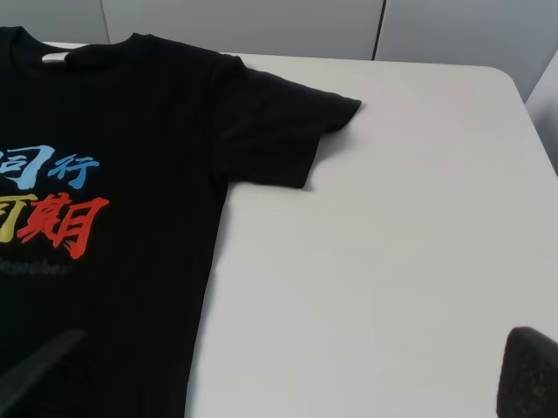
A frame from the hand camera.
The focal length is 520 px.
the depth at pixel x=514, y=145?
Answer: 0.559 metres
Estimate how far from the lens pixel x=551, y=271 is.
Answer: 0.456 metres
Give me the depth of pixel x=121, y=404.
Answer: 0.358 metres
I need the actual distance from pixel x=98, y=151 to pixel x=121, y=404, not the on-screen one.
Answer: 0.262 metres
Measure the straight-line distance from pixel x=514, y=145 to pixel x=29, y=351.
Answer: 0.495 metres
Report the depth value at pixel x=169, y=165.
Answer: 0.514 metres
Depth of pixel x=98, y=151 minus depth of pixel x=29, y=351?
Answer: 0.139 metres
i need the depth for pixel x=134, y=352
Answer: 0.383 metres
